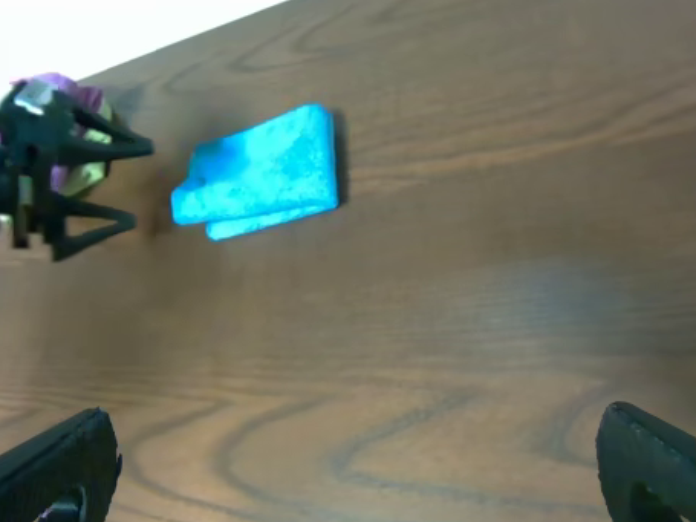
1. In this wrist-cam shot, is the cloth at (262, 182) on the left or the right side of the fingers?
left
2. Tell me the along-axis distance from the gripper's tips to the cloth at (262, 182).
36.0 cm
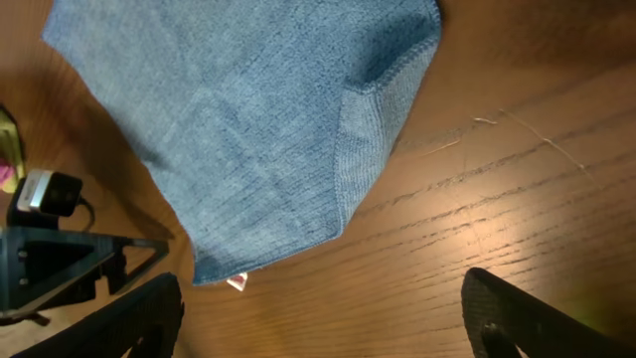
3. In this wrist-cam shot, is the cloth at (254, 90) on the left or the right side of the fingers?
left
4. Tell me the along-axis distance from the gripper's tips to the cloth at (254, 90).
15.1 cm
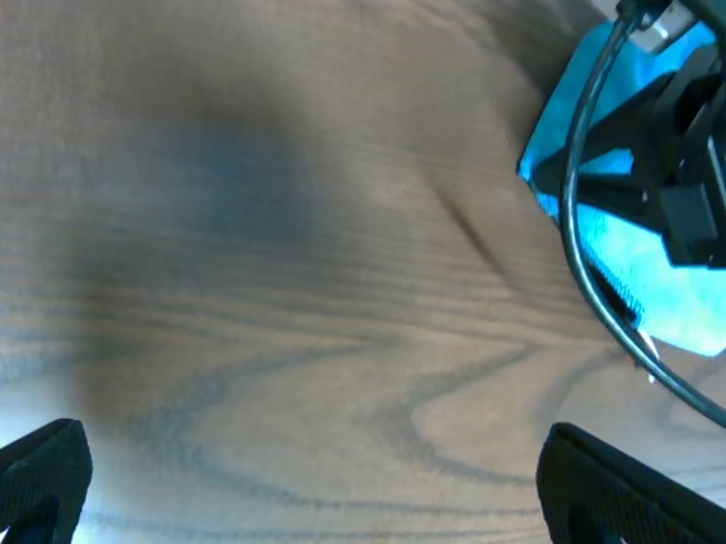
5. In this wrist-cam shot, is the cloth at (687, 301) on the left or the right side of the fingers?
right
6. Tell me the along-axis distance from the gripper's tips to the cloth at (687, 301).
19.5 cm
